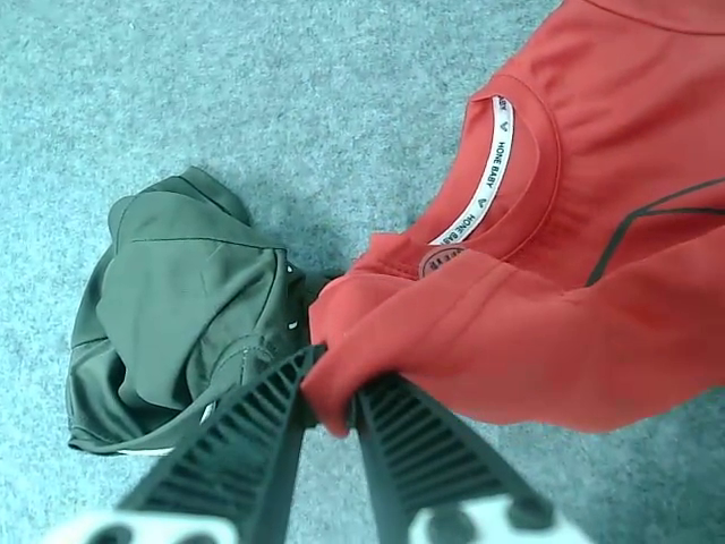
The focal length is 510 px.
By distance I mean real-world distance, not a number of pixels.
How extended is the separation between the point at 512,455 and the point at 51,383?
12.11 inches

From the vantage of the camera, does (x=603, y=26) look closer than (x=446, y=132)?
Yes

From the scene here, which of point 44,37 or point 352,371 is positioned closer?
point 352,371

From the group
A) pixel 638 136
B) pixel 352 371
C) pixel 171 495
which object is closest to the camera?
pixel 171 495

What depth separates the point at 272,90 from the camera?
1.093 feet

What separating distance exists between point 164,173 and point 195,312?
0.154 m

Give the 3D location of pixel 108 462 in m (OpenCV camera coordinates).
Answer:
(-0.163, 0.123, 0.332)

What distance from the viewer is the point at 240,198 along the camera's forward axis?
32.8 centimetres

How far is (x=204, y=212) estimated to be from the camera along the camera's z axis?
25.7 centimetres

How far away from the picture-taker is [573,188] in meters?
0.240

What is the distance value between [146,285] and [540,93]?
21.3cm

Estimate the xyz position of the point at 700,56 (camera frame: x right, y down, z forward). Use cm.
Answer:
(15.3, -9.8, 23.0)

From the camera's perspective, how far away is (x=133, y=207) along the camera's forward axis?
0.279 metres

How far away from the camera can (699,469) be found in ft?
0.767

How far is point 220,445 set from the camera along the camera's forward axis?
0.306 feet

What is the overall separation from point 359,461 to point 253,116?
22.4cm

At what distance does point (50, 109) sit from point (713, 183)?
43.5 cm

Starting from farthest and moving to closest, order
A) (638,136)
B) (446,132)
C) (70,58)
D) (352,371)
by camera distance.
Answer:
(70,58), (446,132), (638,136), (352,371)

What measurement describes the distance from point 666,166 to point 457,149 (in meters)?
0.104

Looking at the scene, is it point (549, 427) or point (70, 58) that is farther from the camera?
point (70, 58)

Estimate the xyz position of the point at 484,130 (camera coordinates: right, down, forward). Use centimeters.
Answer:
(6.2, -7.1, 25.7)

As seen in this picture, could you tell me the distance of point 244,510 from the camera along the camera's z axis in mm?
80

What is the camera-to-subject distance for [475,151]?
255mm
